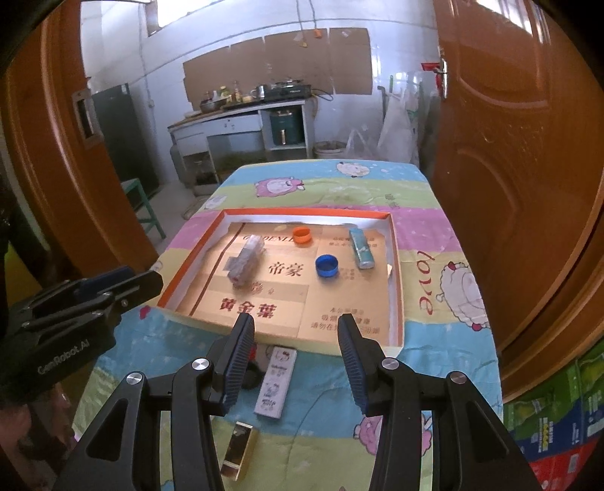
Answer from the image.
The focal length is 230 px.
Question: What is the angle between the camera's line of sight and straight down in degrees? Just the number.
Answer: 50

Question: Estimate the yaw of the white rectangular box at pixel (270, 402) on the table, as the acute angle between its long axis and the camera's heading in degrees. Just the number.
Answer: 16

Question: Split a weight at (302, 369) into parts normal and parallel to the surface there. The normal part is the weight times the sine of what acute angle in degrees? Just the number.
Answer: 90

